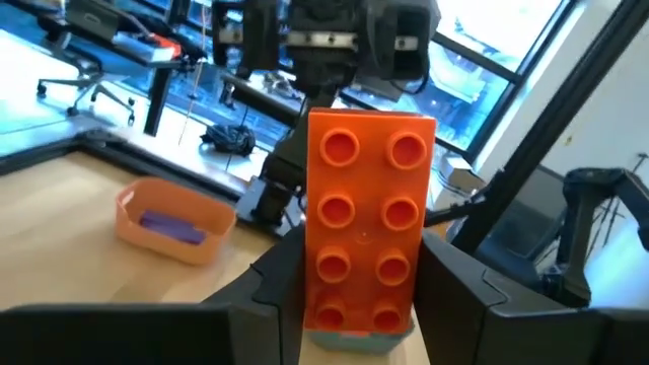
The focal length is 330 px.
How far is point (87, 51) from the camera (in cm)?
249.3
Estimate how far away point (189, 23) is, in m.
3.073
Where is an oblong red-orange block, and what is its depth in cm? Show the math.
Position in the image: (365, 212)
Opposite edges: (354, 333), (373, 111)
Size in pixels = sqrt((373 - 354)**2 + (333 - 111)**2) = 223 px
True size ~ 6.4 cm
Distance = focal length * true size / size in pixels = 330 * 6.4 / 223 = 9.5 cm
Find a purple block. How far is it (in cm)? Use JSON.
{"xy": [171, 222], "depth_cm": 51.5}
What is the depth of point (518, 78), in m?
3.161
